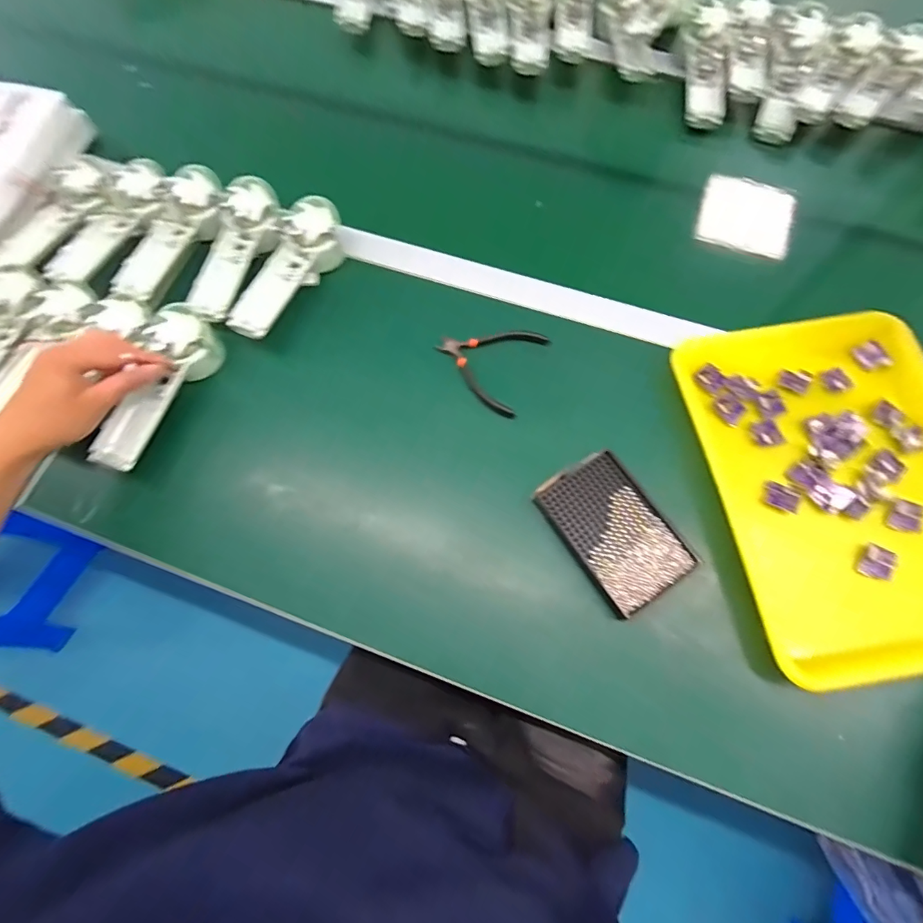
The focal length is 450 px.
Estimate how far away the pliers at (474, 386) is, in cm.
48.9
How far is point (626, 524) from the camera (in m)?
0.415
